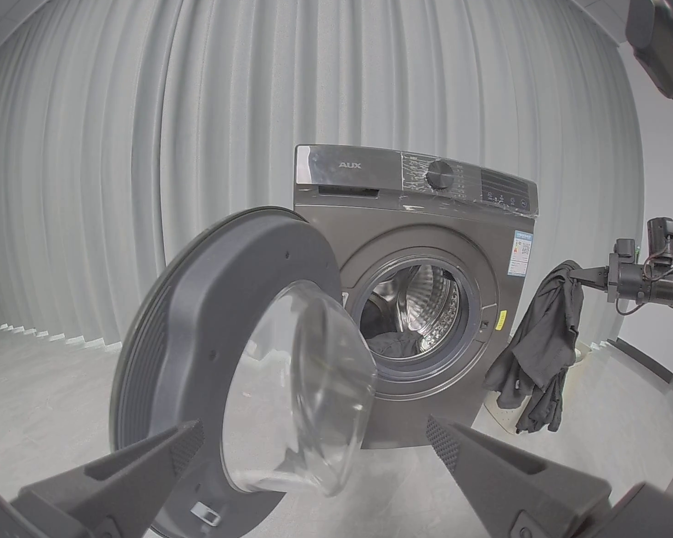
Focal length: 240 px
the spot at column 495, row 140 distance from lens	41.1 in
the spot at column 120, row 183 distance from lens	32.9 in
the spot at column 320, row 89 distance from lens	36.2 in
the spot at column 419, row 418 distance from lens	24.4 in
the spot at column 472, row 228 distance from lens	20.3 in
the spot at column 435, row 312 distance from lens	29.9 in
